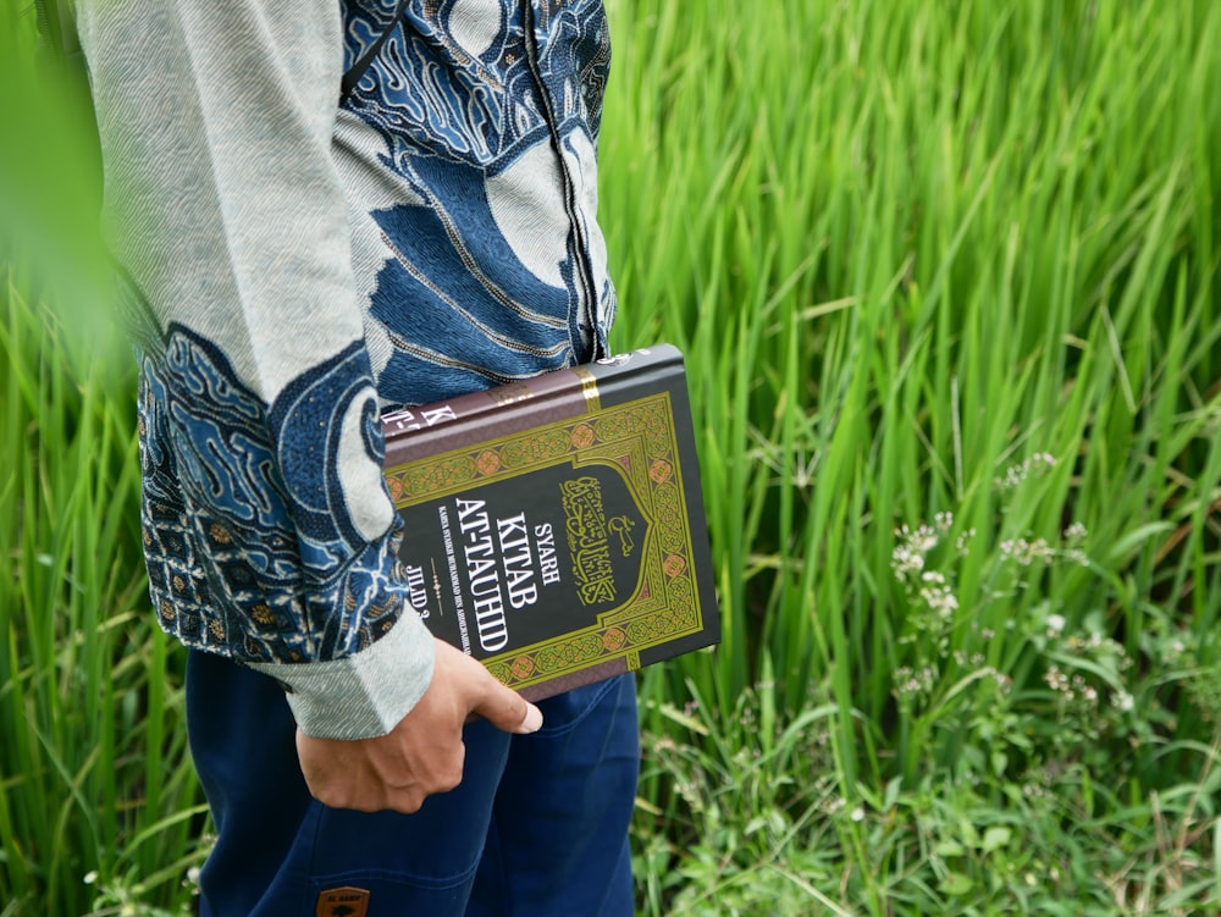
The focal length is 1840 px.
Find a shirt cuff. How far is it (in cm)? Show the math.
Pixel: (360, 684)
Edges: (292, 708), (431, 657)
Size in the image = √((431 - 292)² + (708 - 657)²) = 148 px
Physical size ≈ 8.0 cm
Distance from the camera = focal length · physical size / size in the image = 1840 · 8.0 / 148 = 99.5 cm
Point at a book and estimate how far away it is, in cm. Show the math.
Pixel: (558, 523)
Edges: (470, 393), (653, 662)
Size in the image = √((653 - 470)² + (662 - 393)²) = 325 px
Physical size ≈ 20.2 cm
Distance from the camera = focal length · physical size / size in the image = 1840 · 20.2 / 325 = 114.4 cm
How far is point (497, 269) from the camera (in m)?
1.08
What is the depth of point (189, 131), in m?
0.90
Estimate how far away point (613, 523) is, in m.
1.17
